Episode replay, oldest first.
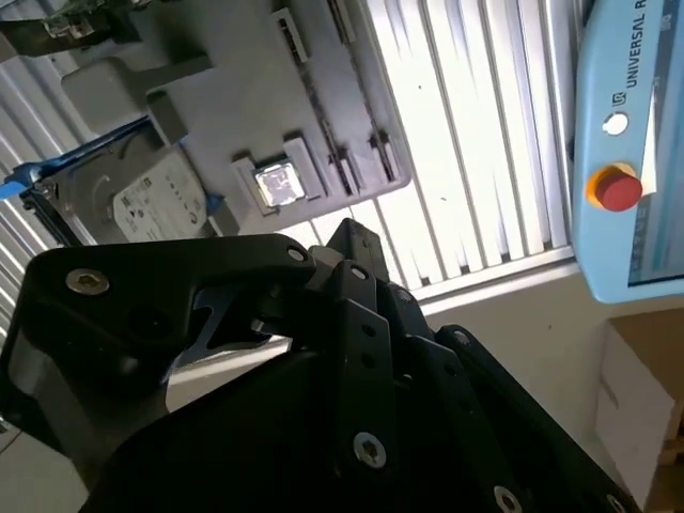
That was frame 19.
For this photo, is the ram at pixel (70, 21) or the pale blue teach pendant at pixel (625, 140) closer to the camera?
the ram

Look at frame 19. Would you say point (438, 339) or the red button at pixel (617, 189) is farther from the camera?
the red button at pixel (617, 189)

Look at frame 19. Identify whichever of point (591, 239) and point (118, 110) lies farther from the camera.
point (591, 239)

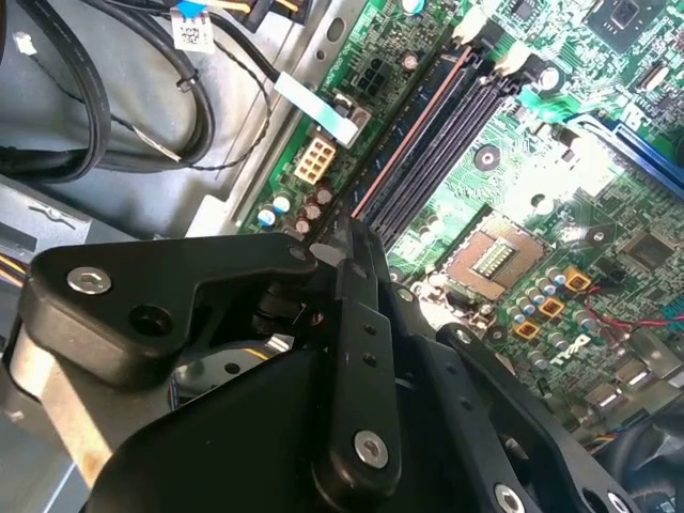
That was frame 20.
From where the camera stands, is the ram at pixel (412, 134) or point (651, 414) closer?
the ram at pixel (412, 134)

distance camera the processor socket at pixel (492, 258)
21.5 centimetres

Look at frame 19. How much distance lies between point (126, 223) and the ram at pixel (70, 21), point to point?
11.9 centimetres

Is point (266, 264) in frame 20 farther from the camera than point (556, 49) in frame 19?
no

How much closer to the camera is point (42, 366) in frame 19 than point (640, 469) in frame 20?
13.0 centimetres

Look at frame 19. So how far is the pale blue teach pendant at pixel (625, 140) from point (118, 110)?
33.9 centimetres

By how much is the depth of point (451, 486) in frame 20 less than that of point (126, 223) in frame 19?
19.4 centimetres

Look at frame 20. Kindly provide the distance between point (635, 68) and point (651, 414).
16.3 centimetres

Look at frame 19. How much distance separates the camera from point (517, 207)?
37.9 centimetres

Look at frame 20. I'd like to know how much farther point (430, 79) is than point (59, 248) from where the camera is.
8.8 centimetres

